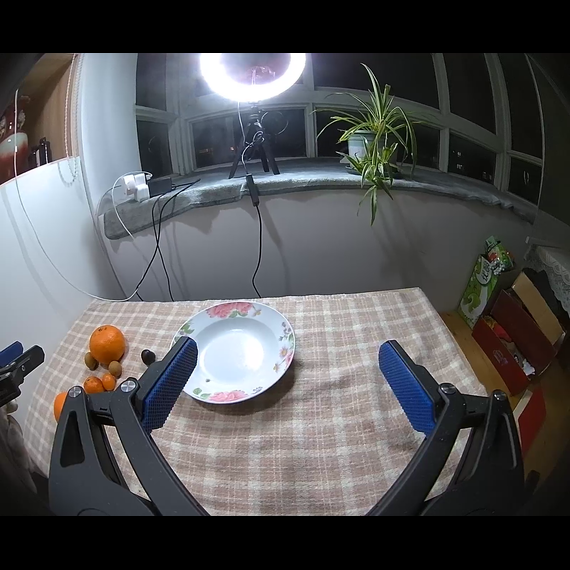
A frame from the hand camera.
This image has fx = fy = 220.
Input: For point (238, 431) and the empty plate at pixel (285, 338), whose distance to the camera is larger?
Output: the empty plate at pixel (285, 338)
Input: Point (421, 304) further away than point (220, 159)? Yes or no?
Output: no
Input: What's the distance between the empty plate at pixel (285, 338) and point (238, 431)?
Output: ~14.0 cm
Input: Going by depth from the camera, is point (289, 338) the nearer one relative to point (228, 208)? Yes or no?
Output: yes
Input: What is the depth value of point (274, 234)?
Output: ~50.2 cm
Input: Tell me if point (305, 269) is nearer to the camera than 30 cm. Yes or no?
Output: no
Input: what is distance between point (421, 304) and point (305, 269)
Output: ~29.7 cm
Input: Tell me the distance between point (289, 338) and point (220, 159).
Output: ~116.2 cm
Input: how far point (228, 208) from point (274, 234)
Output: ~12.2 cm
